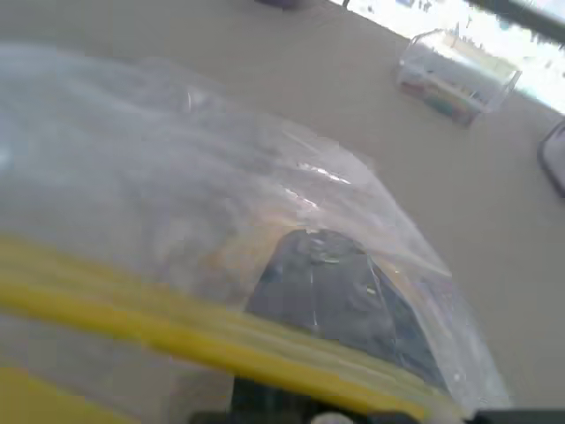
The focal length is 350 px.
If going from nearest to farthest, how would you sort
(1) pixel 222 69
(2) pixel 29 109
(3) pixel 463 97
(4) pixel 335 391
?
(4) pixel 335 391
(2) pixel 29 109
(1) pixel 222 69
(3) pixel 463 97

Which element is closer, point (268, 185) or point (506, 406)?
point (506, 406)

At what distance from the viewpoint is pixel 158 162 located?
0.204 meters

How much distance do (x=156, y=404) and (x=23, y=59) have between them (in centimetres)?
21.0

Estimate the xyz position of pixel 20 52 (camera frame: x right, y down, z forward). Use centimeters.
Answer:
(-15.3, -9.7, 20.5)

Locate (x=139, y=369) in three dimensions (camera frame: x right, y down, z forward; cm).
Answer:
(-4.8, 5.3, 11.9)

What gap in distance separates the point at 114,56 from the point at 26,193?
0.114m

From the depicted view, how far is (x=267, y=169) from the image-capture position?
0.231 meters

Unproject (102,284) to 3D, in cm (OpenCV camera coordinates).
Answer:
(-4.9, 2.0, 9.8)

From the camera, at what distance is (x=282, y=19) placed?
1.258 ft

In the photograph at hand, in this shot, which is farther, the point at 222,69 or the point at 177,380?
the point at 222,69

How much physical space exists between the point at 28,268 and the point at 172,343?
6.1 cm

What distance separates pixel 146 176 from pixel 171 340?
13.5cm

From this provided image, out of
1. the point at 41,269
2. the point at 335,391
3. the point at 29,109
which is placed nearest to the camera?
the point at 335,391

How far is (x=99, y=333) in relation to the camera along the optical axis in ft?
0.285

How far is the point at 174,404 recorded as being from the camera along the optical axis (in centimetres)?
11.9

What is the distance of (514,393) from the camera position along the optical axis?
15.7 centimetres

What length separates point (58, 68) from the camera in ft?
0.729

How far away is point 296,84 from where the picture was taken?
0.281 m

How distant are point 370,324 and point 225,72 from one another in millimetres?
207

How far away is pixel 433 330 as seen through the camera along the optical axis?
17.0cm

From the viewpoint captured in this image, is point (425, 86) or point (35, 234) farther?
point (425, 86)

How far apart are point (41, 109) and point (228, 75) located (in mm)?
122
